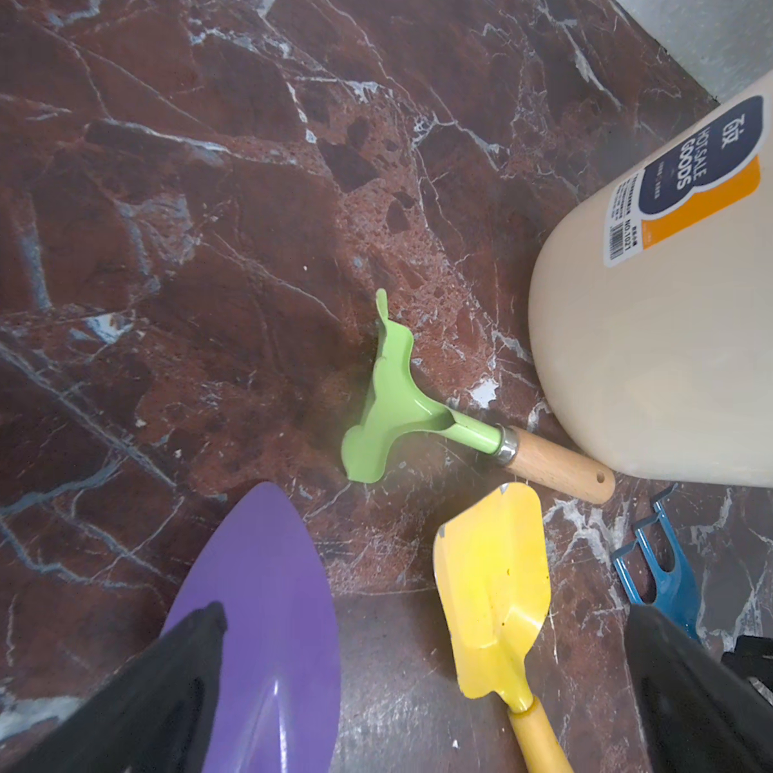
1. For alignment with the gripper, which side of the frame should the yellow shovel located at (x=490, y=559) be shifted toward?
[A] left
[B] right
A
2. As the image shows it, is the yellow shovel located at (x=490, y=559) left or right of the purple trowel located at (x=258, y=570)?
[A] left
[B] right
B
